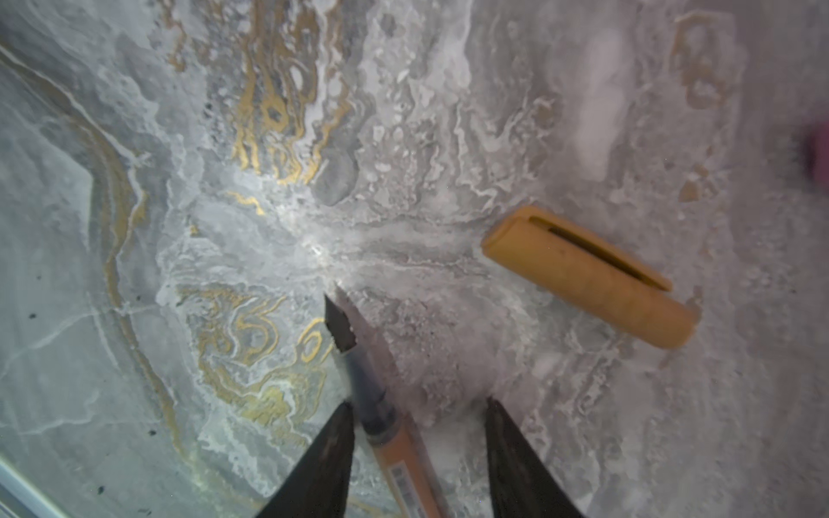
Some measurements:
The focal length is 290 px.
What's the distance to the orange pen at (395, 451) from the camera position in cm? Around 8.9 cm.
